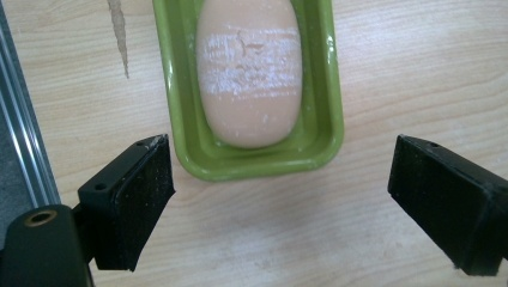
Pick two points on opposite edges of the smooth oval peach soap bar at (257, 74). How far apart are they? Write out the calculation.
Real span ≈ 5.7 cm
Edge pixels: (198, 74), (302, 74)
Apparent span = 302 - 198 = 104 px
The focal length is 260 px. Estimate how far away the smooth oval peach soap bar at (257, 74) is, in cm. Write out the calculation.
Distance from the camera = focal length · real span / apparent span = 260 · 5.7 / 104 = 14.2 cm
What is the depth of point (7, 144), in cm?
88.0
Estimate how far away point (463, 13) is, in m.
0.165
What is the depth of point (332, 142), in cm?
13.9
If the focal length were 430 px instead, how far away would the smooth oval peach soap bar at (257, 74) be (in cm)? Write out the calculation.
Distance from the camera = focal length · real span / apparent span = 430 · 5.7 / 104 = 23.6 cm
